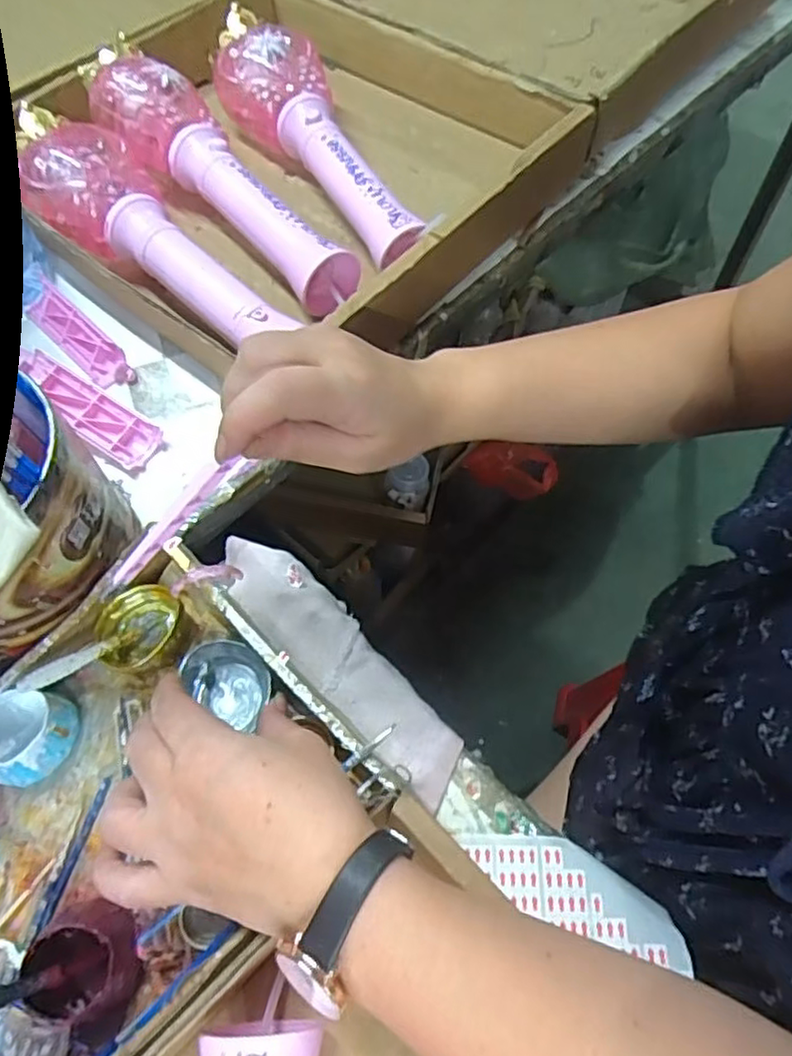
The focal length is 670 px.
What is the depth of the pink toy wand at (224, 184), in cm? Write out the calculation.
Edge pixels: (99, 59), (354, 293)
Actual span ~ 26.9 cm
Apparent span = sqrt((354 - 99)**2 + (293 - 59)**2) = 346 px
Depth = focal length * actual span / apparent span = 670 * 26.9 / 346 = 52.1 cm
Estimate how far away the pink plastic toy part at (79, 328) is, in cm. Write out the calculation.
Edge pixels: (36, 296), (127, 384)
Actual span ~ 9.3 cm
Apparent span = sqrt((127 - 36)**2 + (384 - 296)**2) = 127 px
Depth = focal length * actual span / apparent span = 670 * 9.3 / 127 = 49.1 cm
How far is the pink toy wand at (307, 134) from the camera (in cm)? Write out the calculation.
Edge pixels: (224, 23), (419, 239)
Actual span ~ 23.4 cm
Apparent span = sqrt((419 - 224)**2 + (239 - 23)**2) = 291 px
Depth = focal length * actual span / apparent span = 670 * 23.4 / 291 = 53.9 cm
